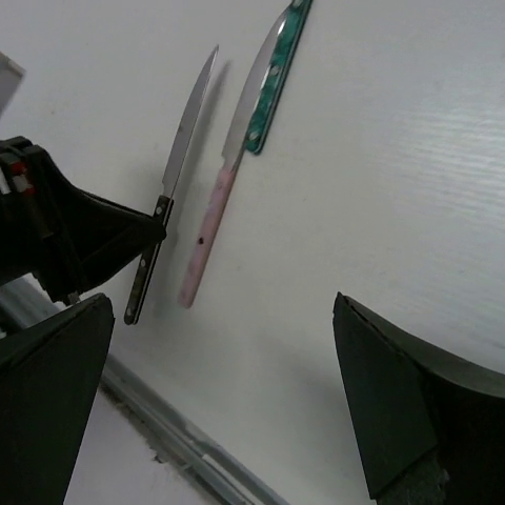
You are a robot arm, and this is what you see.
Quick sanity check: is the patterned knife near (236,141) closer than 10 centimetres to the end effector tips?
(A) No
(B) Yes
(A)
